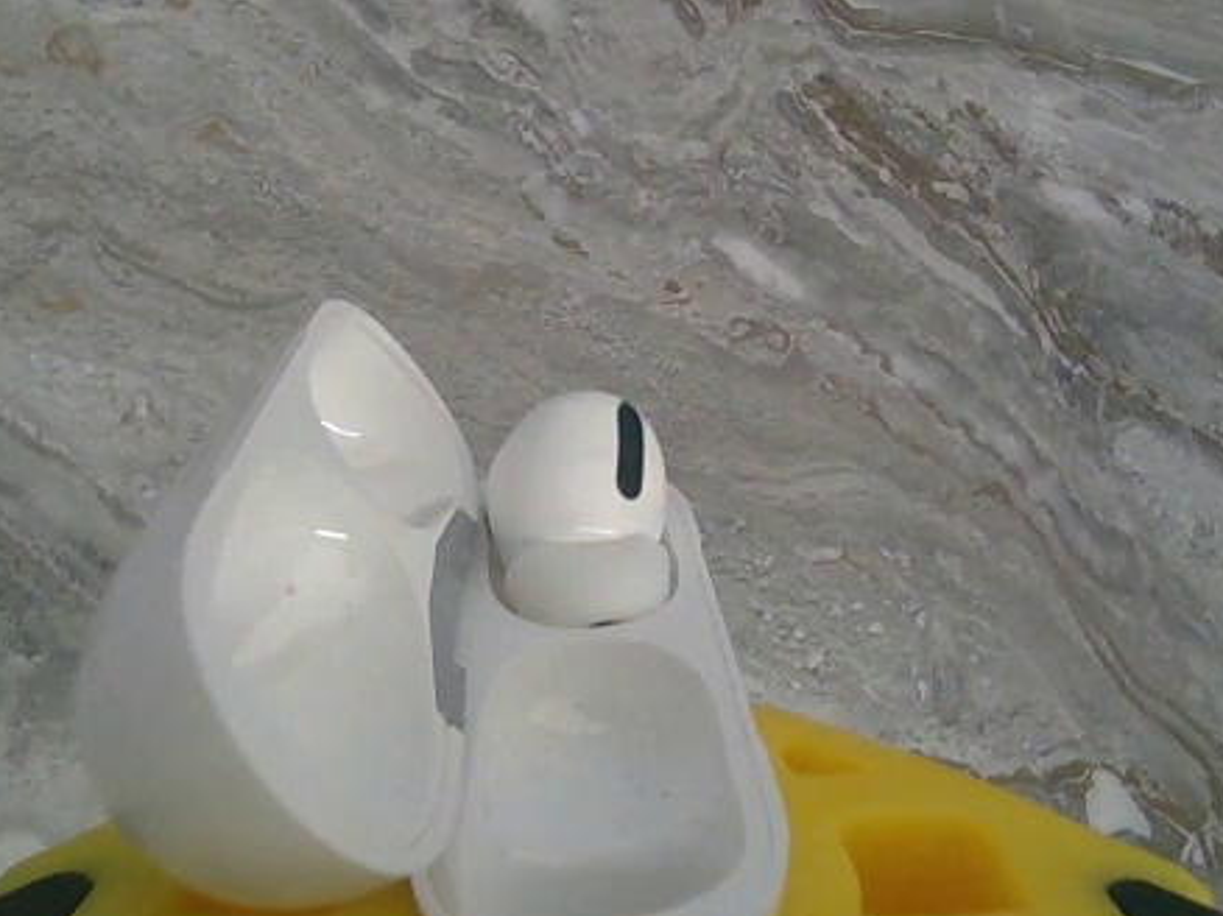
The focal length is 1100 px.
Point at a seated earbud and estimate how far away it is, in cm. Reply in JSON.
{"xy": [576, 481], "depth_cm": 8.3}
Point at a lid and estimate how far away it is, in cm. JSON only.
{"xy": [266, 688], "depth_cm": 5.8}
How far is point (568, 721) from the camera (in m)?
0.070
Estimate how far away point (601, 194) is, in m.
0.323
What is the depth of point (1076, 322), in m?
0.379
